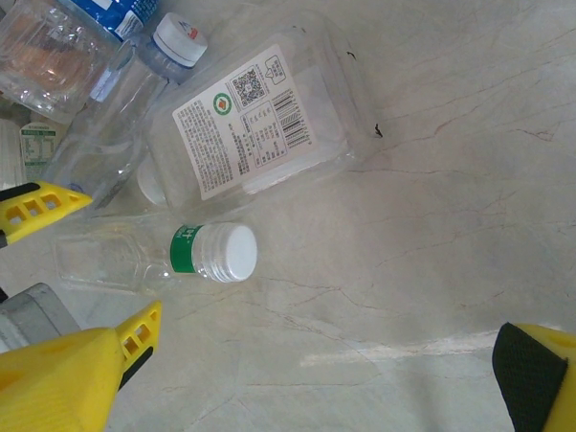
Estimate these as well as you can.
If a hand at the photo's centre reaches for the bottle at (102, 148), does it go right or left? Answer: left
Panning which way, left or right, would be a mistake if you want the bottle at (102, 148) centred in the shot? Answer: right
